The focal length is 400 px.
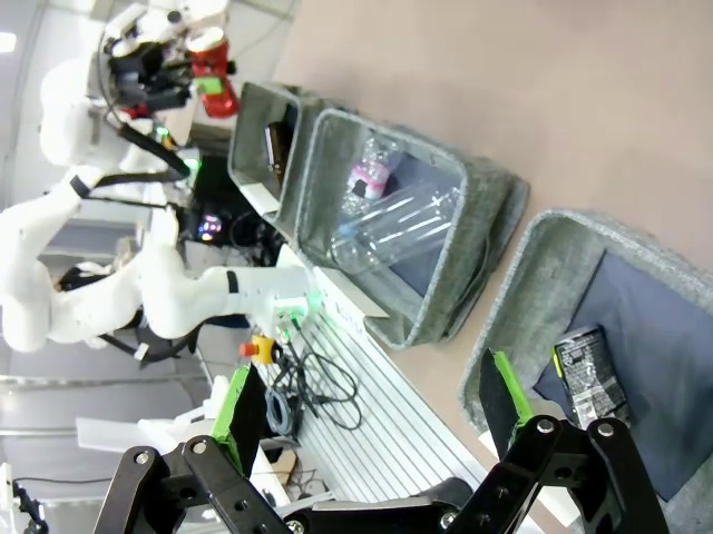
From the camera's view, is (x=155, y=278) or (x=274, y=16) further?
(x=274, y=16)

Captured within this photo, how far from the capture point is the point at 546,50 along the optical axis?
381 millimetres

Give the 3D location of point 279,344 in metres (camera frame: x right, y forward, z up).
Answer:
(-0.225, 1.072, -0.189)

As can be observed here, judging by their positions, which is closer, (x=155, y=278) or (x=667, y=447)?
(x=667, y=447)

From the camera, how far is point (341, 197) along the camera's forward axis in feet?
1.973

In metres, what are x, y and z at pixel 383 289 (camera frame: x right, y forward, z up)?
(0.030, 0.550, -0.021)

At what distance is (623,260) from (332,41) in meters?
0.663

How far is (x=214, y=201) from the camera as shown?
200.9cm

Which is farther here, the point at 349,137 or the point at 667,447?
the point at 349,137

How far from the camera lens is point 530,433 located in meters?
0.091

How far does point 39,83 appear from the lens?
9.145ft

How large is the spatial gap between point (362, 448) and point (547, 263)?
0.628m

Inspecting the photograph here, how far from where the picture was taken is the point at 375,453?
2.547 ft

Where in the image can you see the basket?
[557,228]

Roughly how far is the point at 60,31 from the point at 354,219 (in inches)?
166.37

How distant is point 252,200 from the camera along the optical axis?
2.445ft

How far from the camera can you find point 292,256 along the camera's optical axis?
3.426ft
